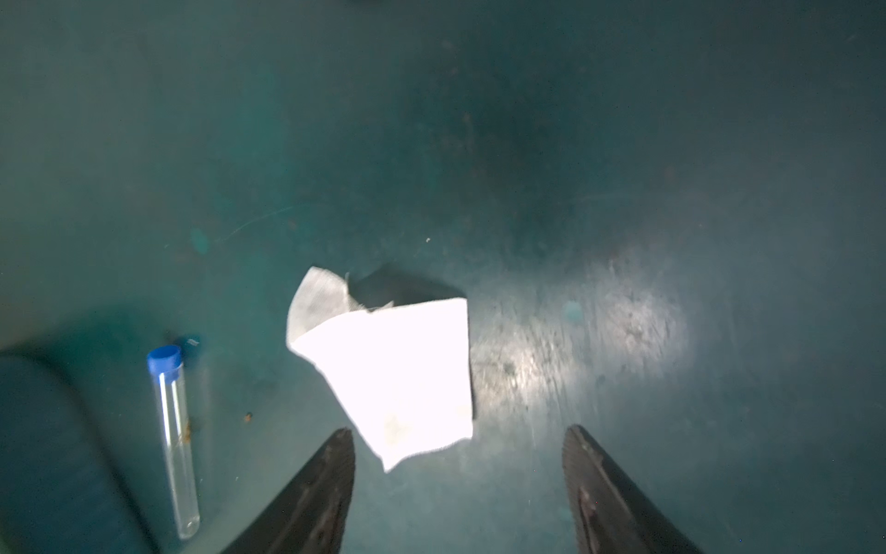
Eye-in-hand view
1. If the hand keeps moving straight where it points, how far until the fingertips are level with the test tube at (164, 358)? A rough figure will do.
Roughly 9 cm.
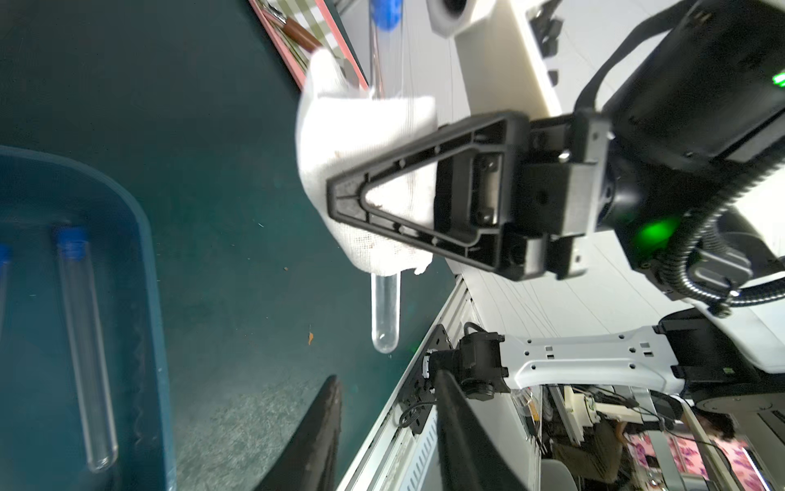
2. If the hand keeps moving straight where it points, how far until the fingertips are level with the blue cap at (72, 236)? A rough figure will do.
Roughly 12 cm.
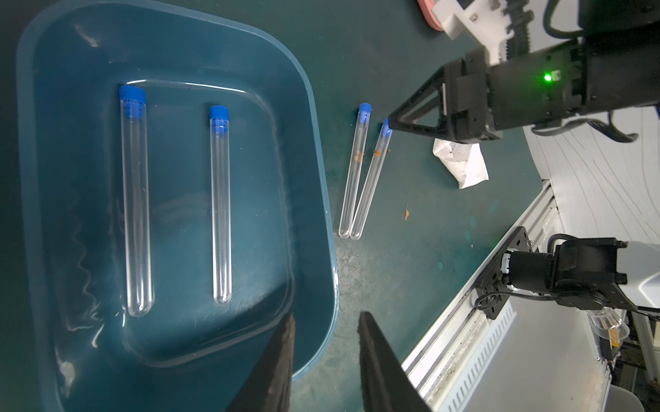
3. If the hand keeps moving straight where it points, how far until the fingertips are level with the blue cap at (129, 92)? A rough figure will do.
Roughly 13 cm.
